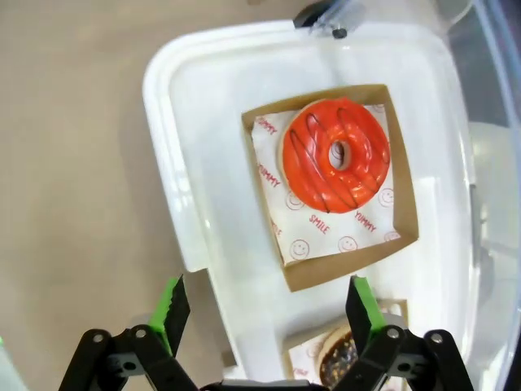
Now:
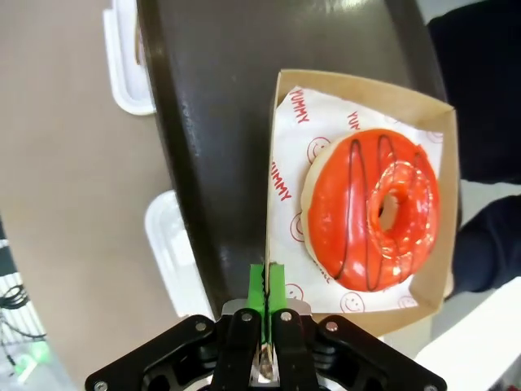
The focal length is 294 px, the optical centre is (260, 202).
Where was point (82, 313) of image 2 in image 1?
[28, 261]
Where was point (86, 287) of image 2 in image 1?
[36, 214]
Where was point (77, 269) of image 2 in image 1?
[26, 180]
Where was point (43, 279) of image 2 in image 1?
out of view
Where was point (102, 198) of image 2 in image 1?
[83, 60]
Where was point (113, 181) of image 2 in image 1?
[105, 35]
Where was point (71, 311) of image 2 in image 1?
[12, 257]
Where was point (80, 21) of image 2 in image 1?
out of view
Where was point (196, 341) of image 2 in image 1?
on the gripper
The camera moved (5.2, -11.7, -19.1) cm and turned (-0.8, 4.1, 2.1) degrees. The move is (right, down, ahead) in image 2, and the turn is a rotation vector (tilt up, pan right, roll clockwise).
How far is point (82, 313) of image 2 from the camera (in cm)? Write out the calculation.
In image 1: (28, 261)
Lens distortion: too large to triangulate
Depth by eye ≈ 39.1 cm
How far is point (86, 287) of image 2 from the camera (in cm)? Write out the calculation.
In image 1: (36, 214)
Lens distortion: too large to triangulate
Depth by eye ≈ 39.0 cm
